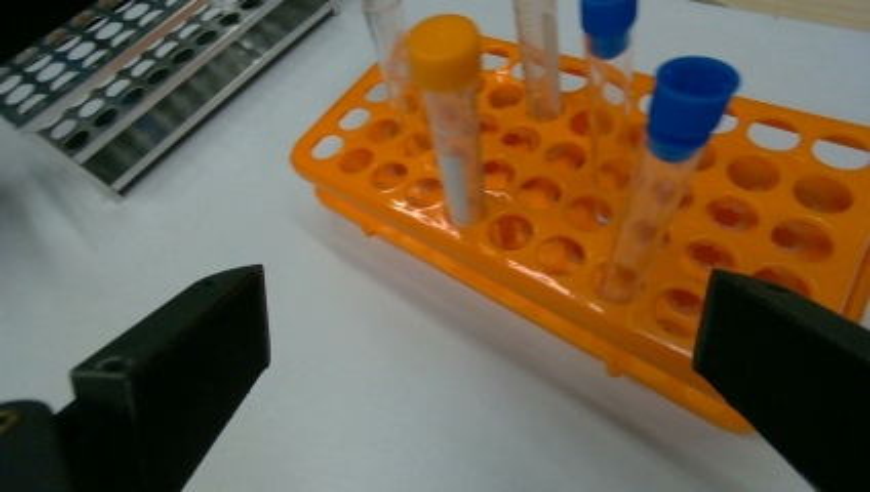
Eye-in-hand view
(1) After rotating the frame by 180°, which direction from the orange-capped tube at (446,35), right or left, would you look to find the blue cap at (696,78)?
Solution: left
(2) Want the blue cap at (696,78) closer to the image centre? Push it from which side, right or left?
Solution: right
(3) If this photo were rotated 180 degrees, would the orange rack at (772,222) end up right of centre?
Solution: no
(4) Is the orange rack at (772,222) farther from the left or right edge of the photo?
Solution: left
